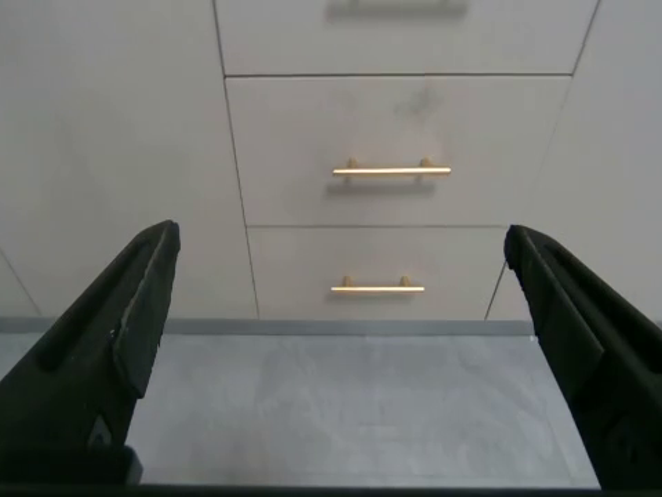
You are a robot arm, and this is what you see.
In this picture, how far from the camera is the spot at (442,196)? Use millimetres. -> 685
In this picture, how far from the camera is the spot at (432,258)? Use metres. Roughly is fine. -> 0.78
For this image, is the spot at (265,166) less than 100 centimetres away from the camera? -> Yes.
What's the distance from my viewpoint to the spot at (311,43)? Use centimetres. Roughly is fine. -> 52
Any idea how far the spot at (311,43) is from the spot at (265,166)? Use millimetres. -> 180
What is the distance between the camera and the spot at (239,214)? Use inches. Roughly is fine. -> 27
